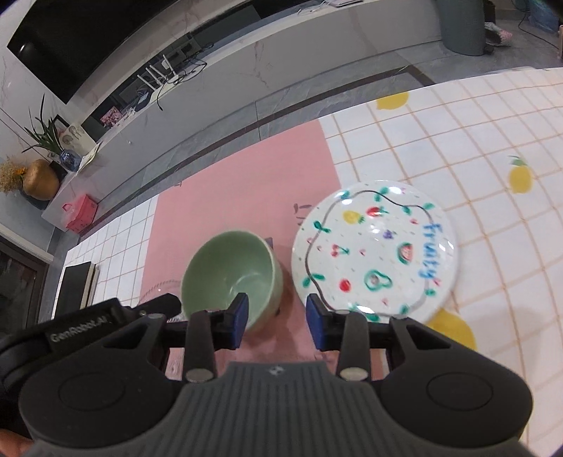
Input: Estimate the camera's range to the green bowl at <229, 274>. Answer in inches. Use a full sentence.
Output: Relative to the camera, the green bowl at <229, 274> sits at a depth of 9.9 inches.
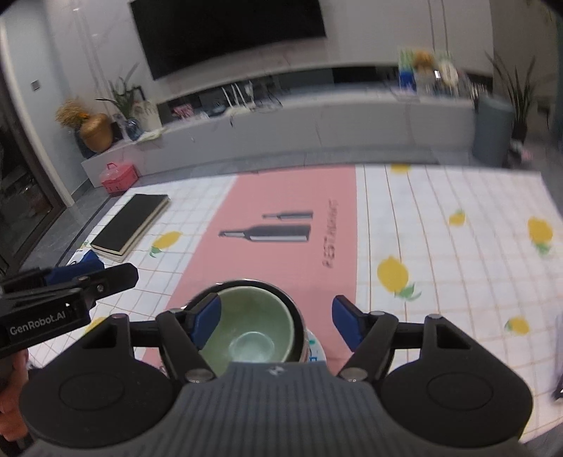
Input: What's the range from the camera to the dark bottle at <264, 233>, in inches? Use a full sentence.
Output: The distance from the camera to the dark bottle at <264, 233> is 18.8 inches.
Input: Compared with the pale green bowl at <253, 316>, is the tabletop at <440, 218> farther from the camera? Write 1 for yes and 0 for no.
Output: 1
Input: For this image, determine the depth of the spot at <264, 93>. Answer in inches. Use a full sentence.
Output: The spot at <264, 93> sits 61.2 inches from the camera.
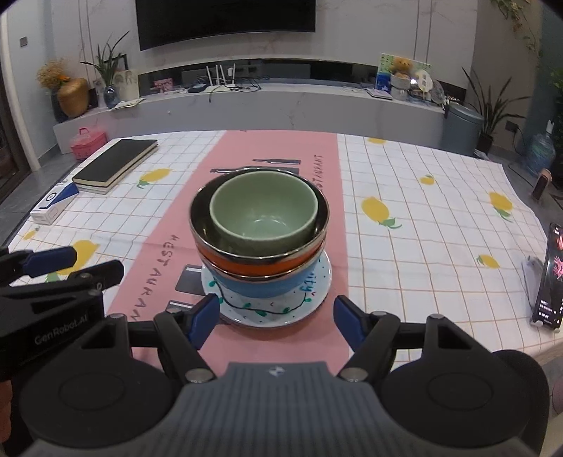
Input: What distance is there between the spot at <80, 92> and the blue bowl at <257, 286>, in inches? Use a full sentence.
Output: Measured in 3D, the distance from the spot at <80, 92> to the blue bowl at <257, 286> is 93.4 inches.
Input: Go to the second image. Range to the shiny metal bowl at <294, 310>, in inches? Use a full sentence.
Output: In camera coordinates, the shiny metal bowl at <294, 310> has a depth of 8.7 inches.
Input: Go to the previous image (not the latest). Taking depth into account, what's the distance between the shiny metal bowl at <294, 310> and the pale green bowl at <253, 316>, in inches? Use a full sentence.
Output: distance from the shiny metal bowl at <294, 310> to the pale green bowl at <253, 316> is roughly 1.8 inches
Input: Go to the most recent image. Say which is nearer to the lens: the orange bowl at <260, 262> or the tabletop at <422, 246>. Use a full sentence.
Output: Between the orange bowl at <260, 262> and the tabletop at <422, 246>, the one more in the foreground is the orange bowl.
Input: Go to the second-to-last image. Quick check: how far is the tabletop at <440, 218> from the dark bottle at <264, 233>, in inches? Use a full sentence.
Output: The segment joining the tabletop at <440, 218> and the dark bottle at <264, 233> has a length of 12.9 inches.
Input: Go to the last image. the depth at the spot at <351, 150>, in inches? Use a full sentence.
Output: The camera is separated from the spot at <351, 150> by 22.7 inches.
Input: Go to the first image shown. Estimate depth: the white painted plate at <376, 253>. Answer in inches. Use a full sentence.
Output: In camera coordinates, the white painted plate at <376, 253> has a depth of 8.5 inches.
